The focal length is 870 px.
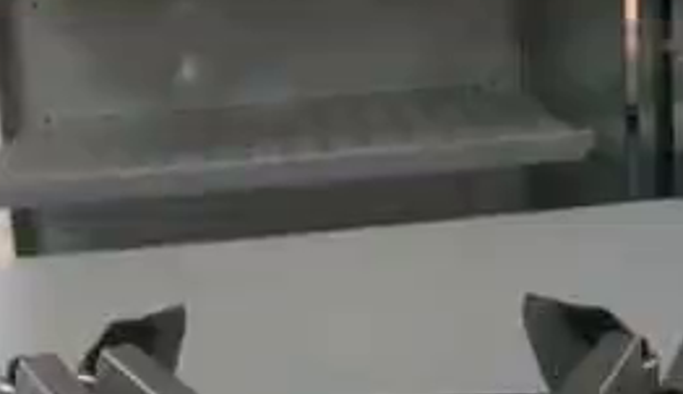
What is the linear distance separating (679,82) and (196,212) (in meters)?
0.859

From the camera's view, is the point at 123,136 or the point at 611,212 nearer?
the point at 611,212

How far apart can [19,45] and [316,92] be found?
52.5cm

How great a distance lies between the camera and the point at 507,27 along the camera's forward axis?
59.04 inches

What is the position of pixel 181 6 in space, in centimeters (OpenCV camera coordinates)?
(-27.8, -33.0, 148.0)

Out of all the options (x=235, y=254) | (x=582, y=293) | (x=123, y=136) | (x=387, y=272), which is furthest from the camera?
(x=123, y=136)

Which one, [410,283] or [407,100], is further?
[407,100]

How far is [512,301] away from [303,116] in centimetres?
93.9

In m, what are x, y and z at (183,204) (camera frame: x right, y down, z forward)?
(-0.275, 0.012, 1.511)

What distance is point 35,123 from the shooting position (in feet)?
4.971

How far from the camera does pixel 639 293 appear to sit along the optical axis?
1.640ft

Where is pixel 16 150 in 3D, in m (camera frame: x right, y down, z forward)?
(-0.511, -0.075, 1.352)

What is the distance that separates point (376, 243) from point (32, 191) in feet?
2.292

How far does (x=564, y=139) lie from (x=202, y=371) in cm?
84.7

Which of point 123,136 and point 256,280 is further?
point 123,136

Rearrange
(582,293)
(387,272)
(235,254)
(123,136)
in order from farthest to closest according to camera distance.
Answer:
(123,136) > (235,254) > (387,272) > (582,293)

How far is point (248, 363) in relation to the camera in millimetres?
451

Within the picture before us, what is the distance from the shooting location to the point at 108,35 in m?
1.488

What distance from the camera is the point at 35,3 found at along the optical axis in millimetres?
1471

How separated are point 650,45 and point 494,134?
0.829 feet

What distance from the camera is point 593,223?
629mm

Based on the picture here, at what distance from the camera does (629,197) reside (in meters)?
1.107

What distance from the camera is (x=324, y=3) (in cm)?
148.5
